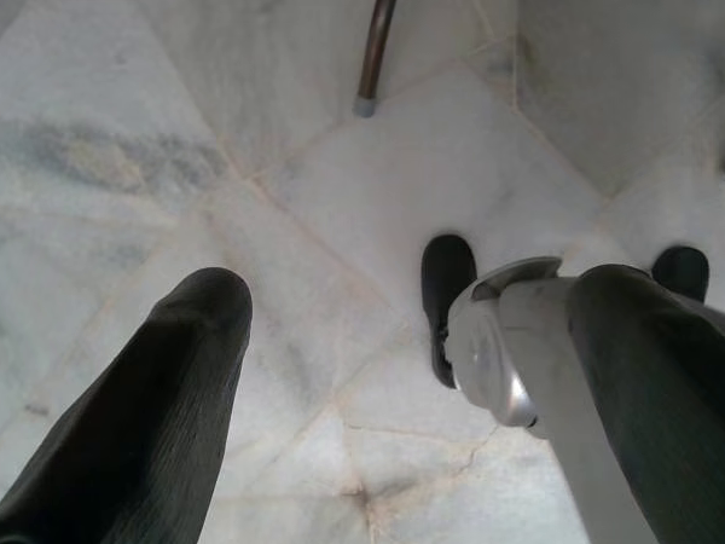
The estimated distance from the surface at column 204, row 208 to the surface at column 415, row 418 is 0.368 meters.
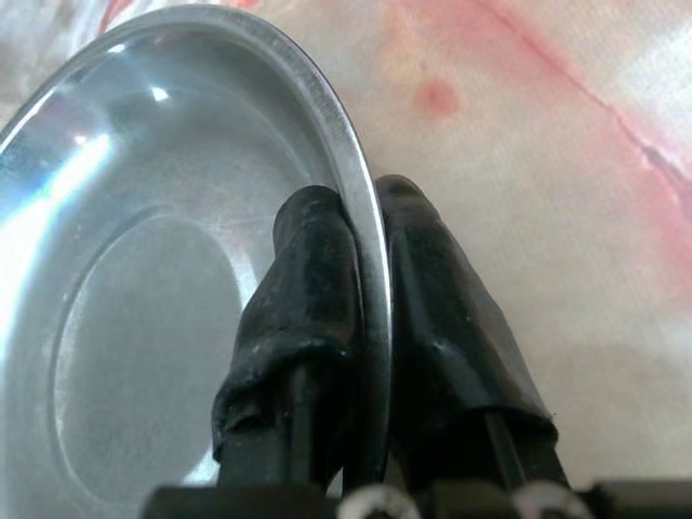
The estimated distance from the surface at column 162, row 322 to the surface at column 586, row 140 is 0.120 meters.
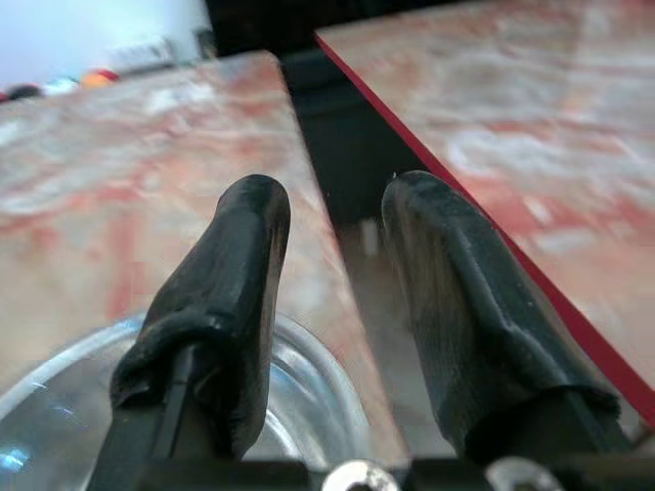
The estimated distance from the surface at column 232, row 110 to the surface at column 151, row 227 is 0.250 meters.
